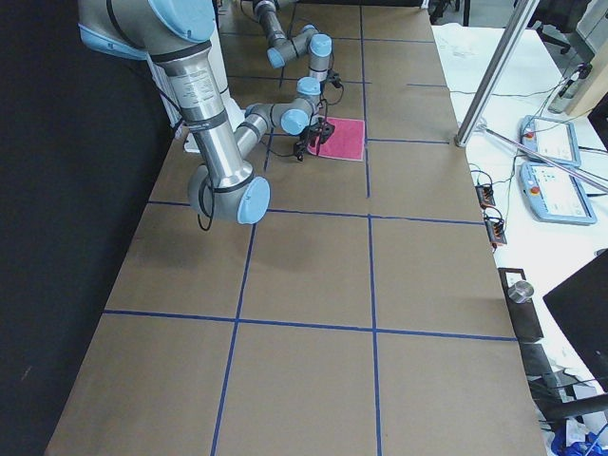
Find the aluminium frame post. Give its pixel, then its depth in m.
(522, 14), 1.020 m
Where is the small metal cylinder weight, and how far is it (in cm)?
(522, 291), 108.9 cm
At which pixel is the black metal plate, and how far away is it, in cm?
(524, 317), 106.3 cm
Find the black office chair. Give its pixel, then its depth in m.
(564, 15), 2.964 m
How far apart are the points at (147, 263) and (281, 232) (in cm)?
44.5
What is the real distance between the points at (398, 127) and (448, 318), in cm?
84.4
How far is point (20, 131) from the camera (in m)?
0.771
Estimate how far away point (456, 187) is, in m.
1.308
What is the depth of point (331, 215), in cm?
123.2
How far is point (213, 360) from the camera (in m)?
0.958
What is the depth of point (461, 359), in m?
0.957
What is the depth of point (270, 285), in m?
1.085
